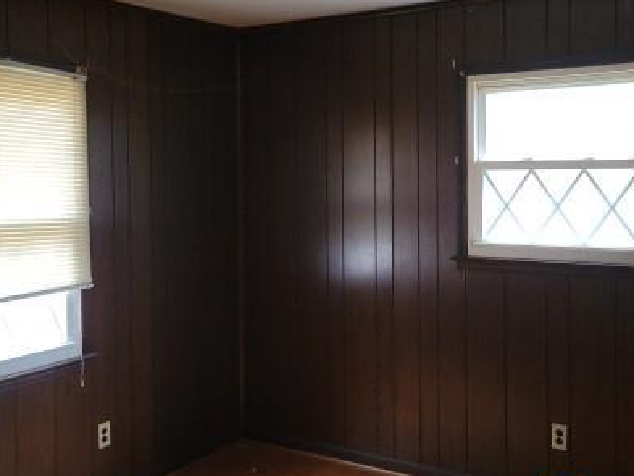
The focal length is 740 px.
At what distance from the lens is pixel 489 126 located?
358 cm

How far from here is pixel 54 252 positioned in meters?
3.25

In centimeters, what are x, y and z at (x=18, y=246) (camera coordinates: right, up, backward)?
(-126, -3, -310)

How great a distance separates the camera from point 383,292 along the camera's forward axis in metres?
3.91

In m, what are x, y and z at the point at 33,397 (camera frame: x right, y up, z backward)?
(-1.24, -0.69, -3.24)

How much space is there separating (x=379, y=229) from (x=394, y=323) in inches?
19.6

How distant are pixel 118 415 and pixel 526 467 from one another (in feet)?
6.52

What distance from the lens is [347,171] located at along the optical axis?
3.98 metres

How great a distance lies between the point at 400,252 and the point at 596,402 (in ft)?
3.81

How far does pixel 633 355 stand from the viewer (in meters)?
3.26

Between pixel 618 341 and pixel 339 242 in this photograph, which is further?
pixel 339 242

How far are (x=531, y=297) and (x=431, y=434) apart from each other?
35.8 inches

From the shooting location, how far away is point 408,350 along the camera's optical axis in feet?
12.6

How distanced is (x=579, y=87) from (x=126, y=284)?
7.73 ft

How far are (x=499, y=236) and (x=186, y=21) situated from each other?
79.0 inches

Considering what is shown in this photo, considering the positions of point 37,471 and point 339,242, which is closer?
point 37,471

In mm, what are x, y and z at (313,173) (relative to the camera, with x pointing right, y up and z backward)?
(-18, 362, -4105)

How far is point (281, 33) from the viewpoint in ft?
13.6

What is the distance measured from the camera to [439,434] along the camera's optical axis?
380cm

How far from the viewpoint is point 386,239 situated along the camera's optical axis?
388 cm

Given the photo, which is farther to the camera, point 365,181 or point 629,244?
point 365,181
